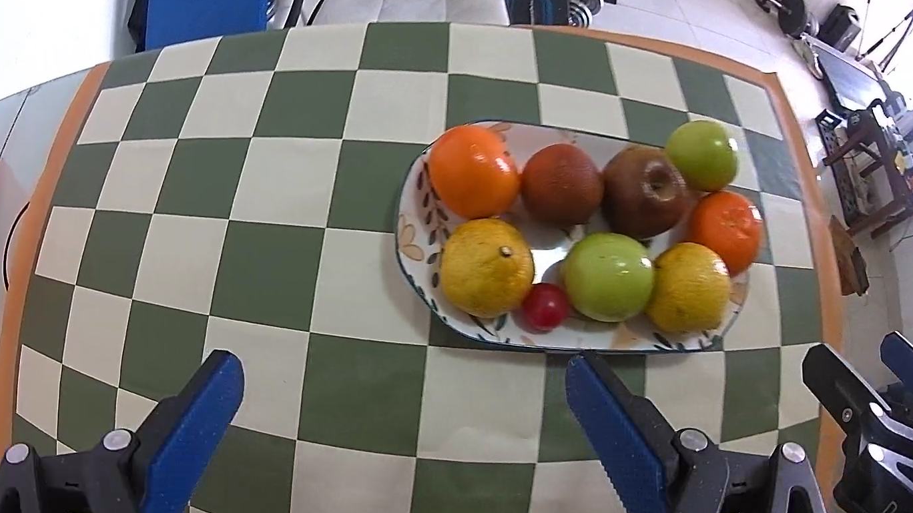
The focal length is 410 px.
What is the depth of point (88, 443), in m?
0.24
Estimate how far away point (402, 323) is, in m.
0.27
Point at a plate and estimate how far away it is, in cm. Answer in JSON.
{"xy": [423, 220], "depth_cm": 27.0}
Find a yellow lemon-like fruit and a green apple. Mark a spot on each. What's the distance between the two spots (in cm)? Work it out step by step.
Yellow lemon-like fruit: at (486, 262), depth ≈ 21.3 cm
Green apple: at (608, 275), depth ≈ 21.4 cm
Difference in the image plane ≈ 7.5 cm
Depth difference = 21.4 - 21.3 = 0.1 cm
Straight-line distance = √(difference in the image plane² + depth difference²) = √(7.5² + 0.1²) = 7.5 cm
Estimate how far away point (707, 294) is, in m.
0.20
